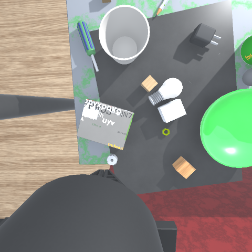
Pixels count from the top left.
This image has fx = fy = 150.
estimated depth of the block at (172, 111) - 0.343 m.
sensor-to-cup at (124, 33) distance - 0.333 m.
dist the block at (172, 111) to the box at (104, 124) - 0.156 m.
